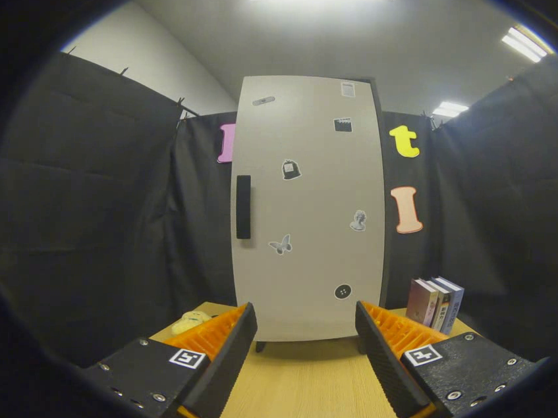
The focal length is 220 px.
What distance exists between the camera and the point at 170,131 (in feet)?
4.387

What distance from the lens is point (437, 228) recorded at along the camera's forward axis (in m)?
1.097

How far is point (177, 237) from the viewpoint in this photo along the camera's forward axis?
3.893 feet

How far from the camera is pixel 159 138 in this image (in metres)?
1.225

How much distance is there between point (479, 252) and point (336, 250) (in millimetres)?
985

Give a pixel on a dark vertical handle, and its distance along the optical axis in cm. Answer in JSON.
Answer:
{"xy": [242, 207], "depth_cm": 44.9}

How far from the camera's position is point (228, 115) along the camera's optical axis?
1392mm

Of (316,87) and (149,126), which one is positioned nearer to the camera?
(316,87)

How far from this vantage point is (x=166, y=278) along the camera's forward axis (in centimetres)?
110.0

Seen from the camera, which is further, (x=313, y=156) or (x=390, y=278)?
(x=390, y=278)

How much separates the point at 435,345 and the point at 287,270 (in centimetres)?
40.4

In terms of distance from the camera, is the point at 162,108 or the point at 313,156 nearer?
the point at 313,156

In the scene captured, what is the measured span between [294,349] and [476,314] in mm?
1004

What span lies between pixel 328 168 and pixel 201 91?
2423mm

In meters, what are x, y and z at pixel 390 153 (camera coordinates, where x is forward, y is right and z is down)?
(1.266, 0.738, -0.436)

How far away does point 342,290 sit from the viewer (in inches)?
17.60

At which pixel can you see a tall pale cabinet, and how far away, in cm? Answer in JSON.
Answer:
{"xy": [309, 206], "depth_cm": 46.1}

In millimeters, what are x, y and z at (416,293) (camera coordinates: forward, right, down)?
(576, 462, 334)

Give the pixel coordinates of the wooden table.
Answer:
(309,384)

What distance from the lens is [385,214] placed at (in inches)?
18.16
